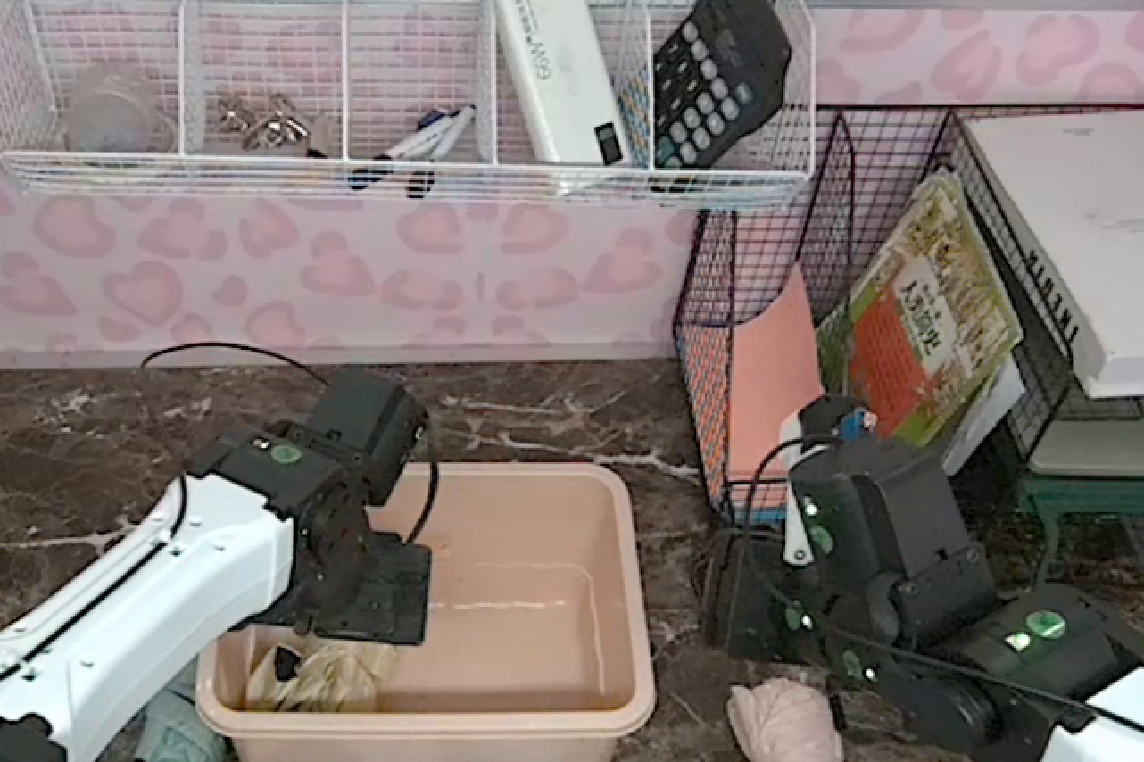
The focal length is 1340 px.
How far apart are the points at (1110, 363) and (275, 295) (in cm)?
68.3
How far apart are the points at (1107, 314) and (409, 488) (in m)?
0.514
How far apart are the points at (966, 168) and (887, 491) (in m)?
0.550
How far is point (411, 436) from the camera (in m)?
0.763
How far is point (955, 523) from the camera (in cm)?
60.2
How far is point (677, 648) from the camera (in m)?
1.035
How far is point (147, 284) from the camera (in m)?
1.211
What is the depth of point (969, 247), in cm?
100.7
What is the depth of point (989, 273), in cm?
98.1
